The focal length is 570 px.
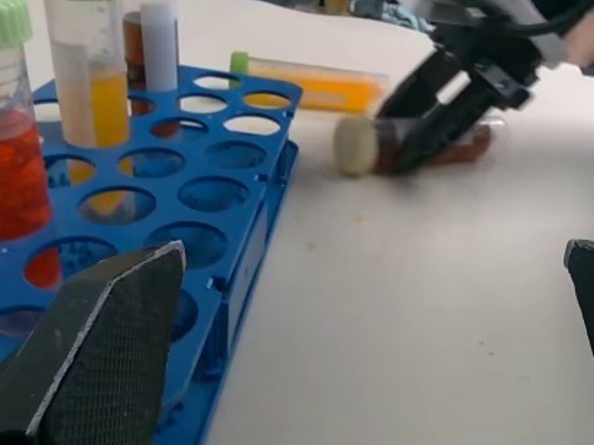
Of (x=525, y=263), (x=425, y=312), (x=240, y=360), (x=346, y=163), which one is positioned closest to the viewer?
(x=240, y=360)

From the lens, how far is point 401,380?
0.21 meters

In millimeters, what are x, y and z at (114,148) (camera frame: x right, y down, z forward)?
(-79, -33, 250)

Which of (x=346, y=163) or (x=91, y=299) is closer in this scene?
(x=91, y=299)

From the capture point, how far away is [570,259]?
0.10m

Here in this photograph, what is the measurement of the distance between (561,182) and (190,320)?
280 mm

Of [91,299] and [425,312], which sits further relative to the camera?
[425,312]

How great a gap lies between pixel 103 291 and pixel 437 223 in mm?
253

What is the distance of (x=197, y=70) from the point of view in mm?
337

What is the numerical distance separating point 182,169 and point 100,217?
3.9 centimetres

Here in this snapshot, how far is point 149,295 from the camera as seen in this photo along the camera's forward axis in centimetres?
8.6

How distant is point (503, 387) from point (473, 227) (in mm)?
113

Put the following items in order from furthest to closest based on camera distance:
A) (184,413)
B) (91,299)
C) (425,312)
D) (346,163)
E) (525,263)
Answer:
(346,163) > (525,263) > (425,312) > (184,413) > (91,299)

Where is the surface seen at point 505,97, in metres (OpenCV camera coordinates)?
(0.108, -0.065, 0.291)

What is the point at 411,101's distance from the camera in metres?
0.35

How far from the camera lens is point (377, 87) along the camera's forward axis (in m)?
0.42

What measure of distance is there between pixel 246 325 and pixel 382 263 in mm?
77

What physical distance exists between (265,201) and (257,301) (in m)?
0.04

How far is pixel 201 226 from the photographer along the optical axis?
0.21 m

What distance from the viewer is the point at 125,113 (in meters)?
0.25

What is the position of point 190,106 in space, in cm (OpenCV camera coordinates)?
(-6.0, -6.6, 32.2)

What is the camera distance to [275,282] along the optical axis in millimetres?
252

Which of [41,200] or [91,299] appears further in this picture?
[41,200]
